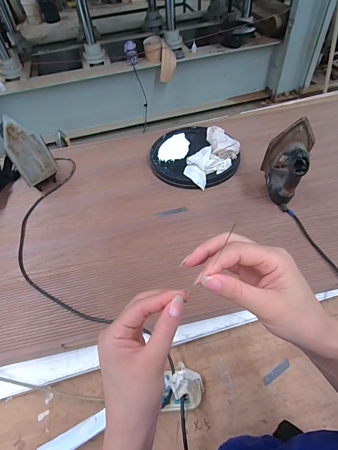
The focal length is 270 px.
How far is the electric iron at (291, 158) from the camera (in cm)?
76.8
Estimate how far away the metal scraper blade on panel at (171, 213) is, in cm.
85.9
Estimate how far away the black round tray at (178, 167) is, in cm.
99.9
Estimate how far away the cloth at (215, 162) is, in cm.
96.0
